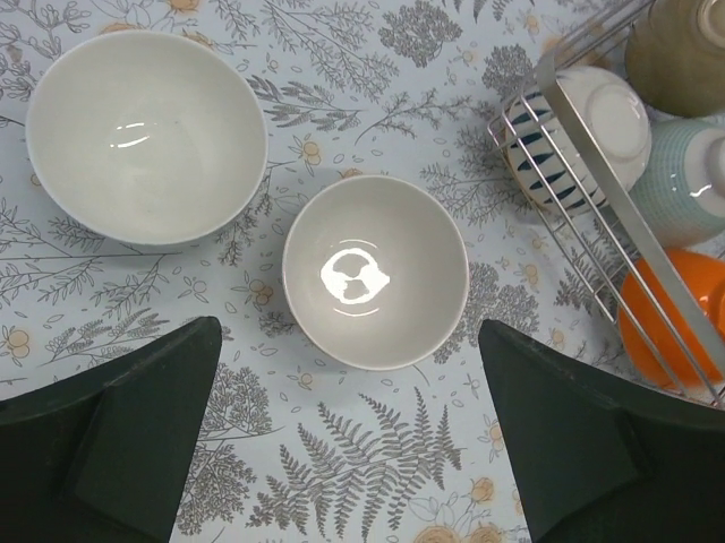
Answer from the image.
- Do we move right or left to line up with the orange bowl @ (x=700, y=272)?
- right
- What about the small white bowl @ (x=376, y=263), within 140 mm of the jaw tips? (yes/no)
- no
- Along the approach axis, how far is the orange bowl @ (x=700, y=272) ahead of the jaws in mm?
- approx. 131 mm
